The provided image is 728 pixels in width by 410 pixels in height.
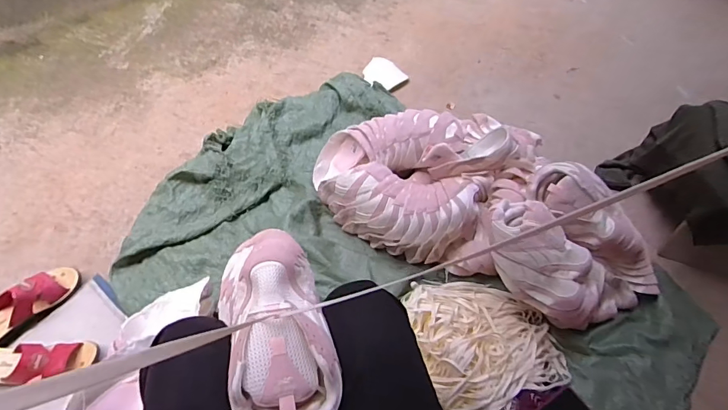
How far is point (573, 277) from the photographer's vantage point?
2.840 feet

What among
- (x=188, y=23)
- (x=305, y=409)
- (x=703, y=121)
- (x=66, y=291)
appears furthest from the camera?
(x=188, y=23)

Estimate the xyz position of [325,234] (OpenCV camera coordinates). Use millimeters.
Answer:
(-99, 75, 1100)

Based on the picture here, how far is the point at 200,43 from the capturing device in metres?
1.579

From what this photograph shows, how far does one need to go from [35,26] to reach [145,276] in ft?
4.001

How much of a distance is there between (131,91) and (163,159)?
1.144 feet

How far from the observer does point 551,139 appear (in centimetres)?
137.2

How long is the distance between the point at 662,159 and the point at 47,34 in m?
2.090

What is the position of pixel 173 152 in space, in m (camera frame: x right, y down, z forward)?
(-0.556, -0.153, 1.264)

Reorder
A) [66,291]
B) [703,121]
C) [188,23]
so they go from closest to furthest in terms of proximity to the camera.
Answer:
[66,291], [703,121], [188,23]

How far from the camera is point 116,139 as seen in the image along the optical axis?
128.1cm

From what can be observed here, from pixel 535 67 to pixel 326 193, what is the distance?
1.037 metres

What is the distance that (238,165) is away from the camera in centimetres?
121.0

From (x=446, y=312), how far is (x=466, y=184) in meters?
0.293

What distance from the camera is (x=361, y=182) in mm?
1015

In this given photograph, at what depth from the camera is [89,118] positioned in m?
1.336

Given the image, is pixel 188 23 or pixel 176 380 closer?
pixel 176 380

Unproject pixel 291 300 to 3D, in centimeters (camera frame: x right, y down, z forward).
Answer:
(-8.6, 11.5, 51.5)

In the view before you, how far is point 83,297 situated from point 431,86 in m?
1.208

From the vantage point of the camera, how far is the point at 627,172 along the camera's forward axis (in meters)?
1.327

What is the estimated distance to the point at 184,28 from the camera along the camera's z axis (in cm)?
163.2

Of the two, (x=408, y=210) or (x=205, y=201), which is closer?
(x=408, y=210)

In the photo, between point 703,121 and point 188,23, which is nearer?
point 703,121
